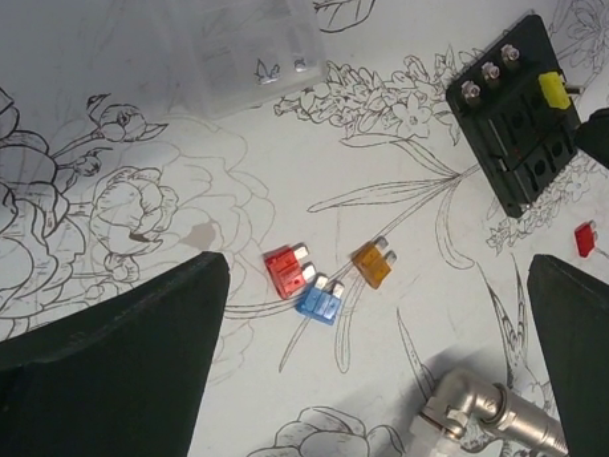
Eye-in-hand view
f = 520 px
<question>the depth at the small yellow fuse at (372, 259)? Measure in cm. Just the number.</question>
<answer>24.0</answer>
